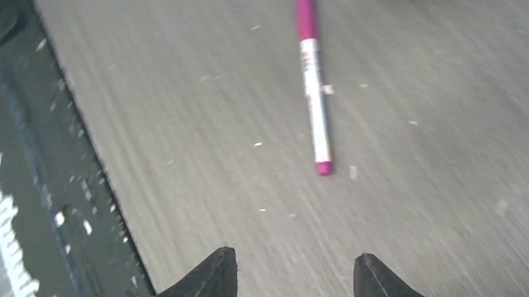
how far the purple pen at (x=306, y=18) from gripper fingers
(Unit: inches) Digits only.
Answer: 9.5
